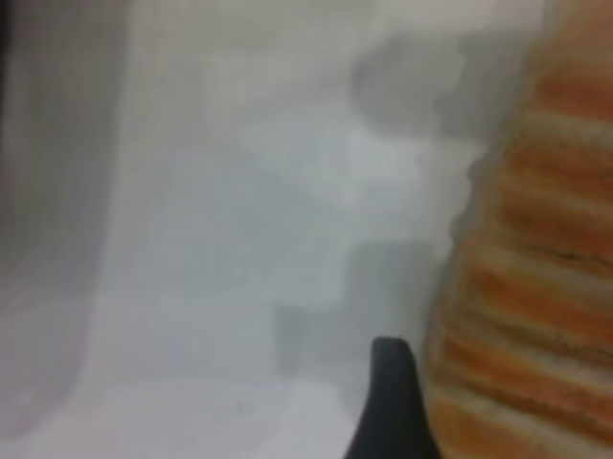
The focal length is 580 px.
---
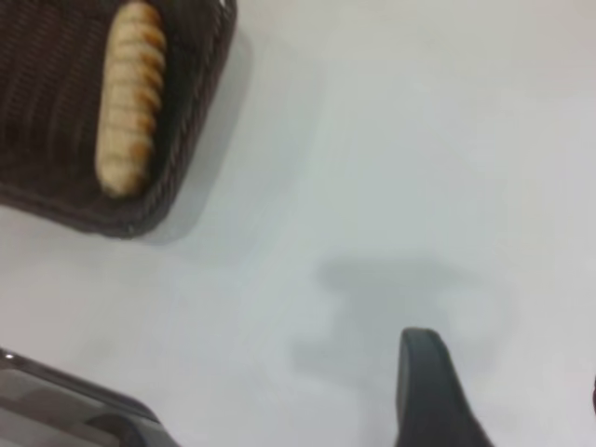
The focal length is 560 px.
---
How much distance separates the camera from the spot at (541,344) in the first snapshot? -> Looks like 12.8 centimetres.
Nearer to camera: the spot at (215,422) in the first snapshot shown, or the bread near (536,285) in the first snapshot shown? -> It looks like the bread near (536,285) in the first snapshot shown is nearer.
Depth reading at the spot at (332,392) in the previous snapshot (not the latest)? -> Somewhere near 17.6 centimetres.
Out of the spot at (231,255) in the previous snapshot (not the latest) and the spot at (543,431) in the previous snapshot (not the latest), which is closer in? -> the spot at (543,431) in the previous snapshot (not the latest)
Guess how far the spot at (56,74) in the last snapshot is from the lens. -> The depth is 47.3 centimetres.
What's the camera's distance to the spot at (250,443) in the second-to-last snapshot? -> It's about 18.1 centimetres away.
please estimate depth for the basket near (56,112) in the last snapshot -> Estimated at 47.1 centimetres.
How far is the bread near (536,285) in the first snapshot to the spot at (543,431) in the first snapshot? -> Close to 3.2 centimetres.
